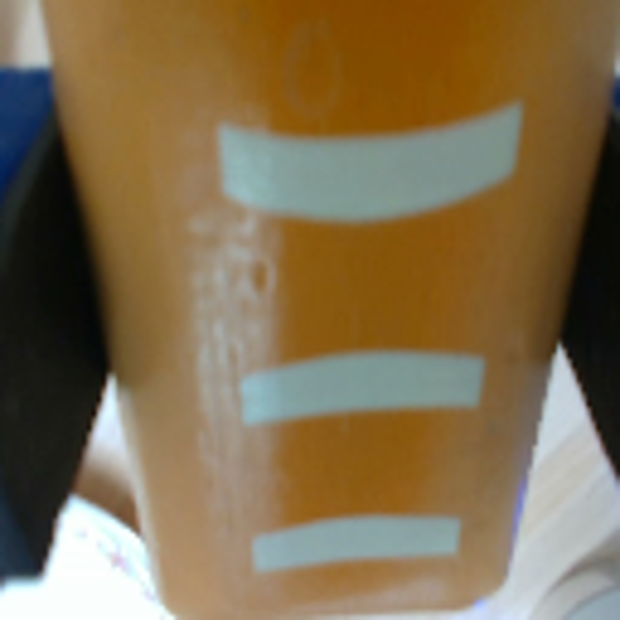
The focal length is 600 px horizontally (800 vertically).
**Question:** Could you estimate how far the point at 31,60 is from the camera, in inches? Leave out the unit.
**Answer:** 12.3

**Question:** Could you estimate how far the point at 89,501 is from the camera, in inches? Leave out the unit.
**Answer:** 15.6

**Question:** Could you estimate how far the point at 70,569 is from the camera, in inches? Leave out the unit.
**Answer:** 16.2

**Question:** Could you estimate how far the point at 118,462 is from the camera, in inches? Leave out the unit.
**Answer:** 15.4

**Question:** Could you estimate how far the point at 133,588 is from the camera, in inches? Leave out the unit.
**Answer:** 16.3

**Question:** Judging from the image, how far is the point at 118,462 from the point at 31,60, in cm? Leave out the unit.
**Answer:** 18.9

